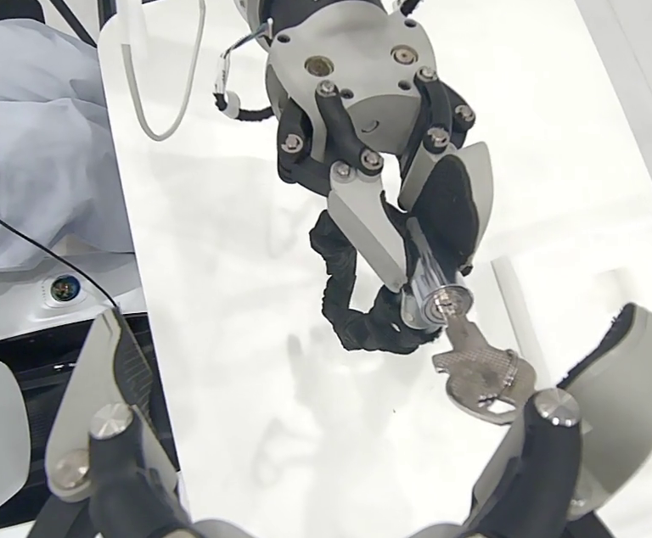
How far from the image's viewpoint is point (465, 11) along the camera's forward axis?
506mm

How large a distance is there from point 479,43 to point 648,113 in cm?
98.7

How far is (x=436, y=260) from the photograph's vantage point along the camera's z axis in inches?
6.26

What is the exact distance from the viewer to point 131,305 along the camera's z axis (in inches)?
27.49

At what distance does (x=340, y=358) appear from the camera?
0.433 m

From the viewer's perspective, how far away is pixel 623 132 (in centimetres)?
46.8

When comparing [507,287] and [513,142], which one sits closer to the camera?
[507,287]

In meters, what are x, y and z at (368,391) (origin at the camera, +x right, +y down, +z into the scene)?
(0.043, 0.129, 0.426)

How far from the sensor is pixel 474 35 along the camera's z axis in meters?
0.499

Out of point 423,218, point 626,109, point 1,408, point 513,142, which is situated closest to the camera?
point 423,218

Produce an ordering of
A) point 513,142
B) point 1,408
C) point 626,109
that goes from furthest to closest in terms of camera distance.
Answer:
point 626,109
point 513,142
point 1,408

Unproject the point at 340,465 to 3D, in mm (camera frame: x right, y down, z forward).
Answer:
(14, 203, 412)

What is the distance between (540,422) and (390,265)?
0.294 feet

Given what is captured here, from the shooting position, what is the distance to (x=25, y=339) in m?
0.692

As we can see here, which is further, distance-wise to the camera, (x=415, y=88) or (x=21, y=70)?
(x=21, y=70)

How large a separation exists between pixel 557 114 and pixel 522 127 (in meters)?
0.049

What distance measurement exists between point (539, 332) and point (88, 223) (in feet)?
2.064

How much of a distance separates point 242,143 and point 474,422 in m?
0.406

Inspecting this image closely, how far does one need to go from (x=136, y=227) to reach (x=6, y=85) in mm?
352

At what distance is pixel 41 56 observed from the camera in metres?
0.611

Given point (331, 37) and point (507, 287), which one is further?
point (507, 287)

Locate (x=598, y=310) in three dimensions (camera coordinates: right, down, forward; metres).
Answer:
(0.285, 0.042, 0.403)

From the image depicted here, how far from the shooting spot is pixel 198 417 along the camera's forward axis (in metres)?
0.426
